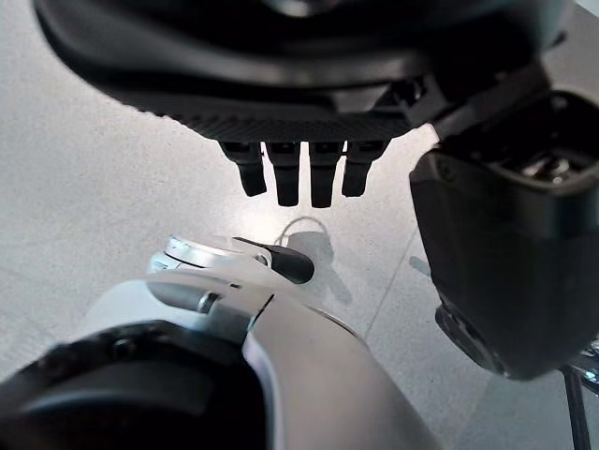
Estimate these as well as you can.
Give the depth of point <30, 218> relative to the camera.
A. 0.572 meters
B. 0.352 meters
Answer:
A
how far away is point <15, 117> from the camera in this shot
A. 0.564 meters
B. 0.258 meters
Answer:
A
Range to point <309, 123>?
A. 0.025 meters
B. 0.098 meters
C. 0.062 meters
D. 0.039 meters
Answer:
C
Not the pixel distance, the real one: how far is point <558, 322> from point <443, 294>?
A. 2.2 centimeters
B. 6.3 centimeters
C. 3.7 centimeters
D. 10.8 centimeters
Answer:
A
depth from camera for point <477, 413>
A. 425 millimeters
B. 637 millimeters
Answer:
B
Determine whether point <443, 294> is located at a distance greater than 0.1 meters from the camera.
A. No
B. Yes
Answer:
A
